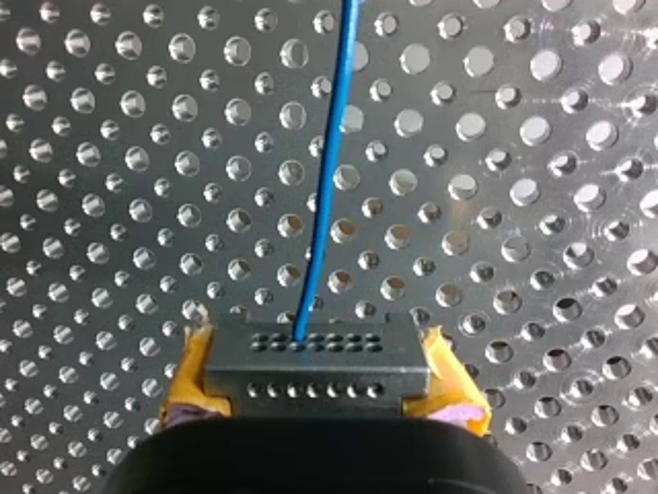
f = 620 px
Operator: What is the depth value of point (535, 455)? Measure in m.
Robot: It's 0.243m away.
Operator: What is the depth value of point (422, 429)? Measure in m.
Robot: About 0.086m from the camera.
Operator: In this picture, how far from the camera is point (264, 50)? Measure in m.
Robot: I'd estimate 0.211m.
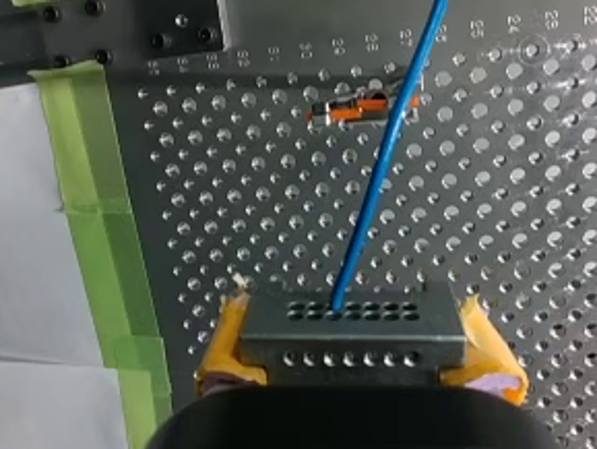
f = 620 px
Operator: What is the depth value of point (461, 361)? Measure in m.
Robot: It's 0.119m away.
Operator: What is the depth value of the connector located at (370, 108)? Measure in m.
Robot: About 0.214m from the camera.
Operator: In this picture, how far from the camera is point (290, 83)? Measure in m.
Robot: I'd estimate 0.382m.
